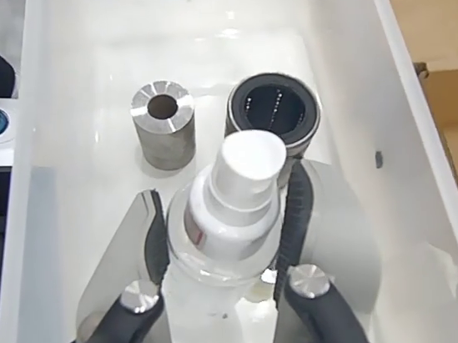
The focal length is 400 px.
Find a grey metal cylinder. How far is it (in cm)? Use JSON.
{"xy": [161, 123], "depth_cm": 23.6}
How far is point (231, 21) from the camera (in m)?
0.319
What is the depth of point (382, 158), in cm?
22.5
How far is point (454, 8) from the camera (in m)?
0.347
